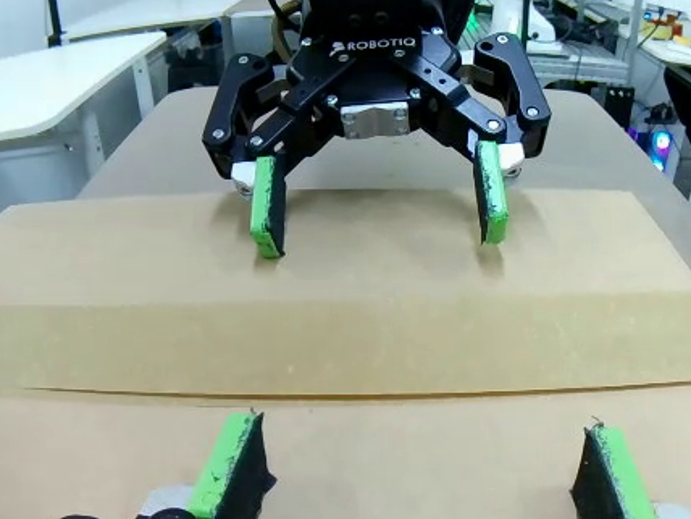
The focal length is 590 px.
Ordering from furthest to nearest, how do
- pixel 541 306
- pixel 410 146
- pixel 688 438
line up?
pixel 410 146, pixel 541 306, pixel 688 438

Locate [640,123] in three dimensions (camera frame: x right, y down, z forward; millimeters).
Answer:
(1010, -482, 1815)

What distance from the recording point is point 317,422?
0.171 m

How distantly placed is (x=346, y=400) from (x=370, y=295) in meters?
0.053

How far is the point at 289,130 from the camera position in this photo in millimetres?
253

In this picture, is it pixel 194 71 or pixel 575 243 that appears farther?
pixel 194 71

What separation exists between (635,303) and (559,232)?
0.181 feet

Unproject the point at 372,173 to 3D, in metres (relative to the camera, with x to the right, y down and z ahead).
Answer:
(0.024, -0.079, 0.539)

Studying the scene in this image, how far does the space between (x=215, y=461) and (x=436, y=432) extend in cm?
7.3

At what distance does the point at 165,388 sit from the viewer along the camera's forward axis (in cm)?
18.4

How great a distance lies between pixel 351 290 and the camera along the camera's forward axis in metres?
0.224

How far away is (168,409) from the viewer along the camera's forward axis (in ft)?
0.577

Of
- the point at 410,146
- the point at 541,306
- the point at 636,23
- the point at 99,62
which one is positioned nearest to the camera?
the point at 541,306

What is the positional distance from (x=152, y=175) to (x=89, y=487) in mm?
466

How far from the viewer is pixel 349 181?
528 mm

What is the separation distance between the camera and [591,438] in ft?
0.406

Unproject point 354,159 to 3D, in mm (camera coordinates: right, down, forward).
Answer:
(8, -99, 572)

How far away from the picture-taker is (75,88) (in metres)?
0.896

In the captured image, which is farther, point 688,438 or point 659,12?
point 659,12

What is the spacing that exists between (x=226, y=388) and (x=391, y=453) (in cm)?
5.8

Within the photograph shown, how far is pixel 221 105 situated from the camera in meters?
0.259

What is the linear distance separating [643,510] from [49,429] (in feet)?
0.559

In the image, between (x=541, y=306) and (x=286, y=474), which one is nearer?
(x=286, y=474)
